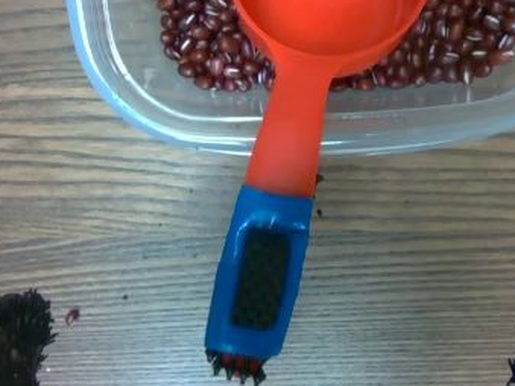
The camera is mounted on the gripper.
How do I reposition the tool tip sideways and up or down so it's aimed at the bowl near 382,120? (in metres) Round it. Right by 0.03m and up by 0.01m
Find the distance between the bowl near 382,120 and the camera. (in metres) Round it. 0.15m
